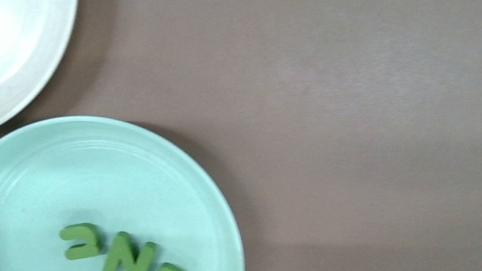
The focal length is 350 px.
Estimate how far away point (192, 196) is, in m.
0.24
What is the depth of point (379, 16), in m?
0.22
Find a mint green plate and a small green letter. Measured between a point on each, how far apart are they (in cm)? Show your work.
Mint green plate: pixel (59, 172), depth ~ 24.2 cm
Small green letter: pixel (85, 231), depth ~ 24.5 cm
Offset across the image ~ 4.5 cm
Depth offset = 24.5 - 24.2 = 0.3 cm
Straight-line distance = sqrt(offset across the image**2 + depth offset**2) = sqrt(4.5**2 + 0.3**2) = 4.5 cm
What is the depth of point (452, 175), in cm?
24.1
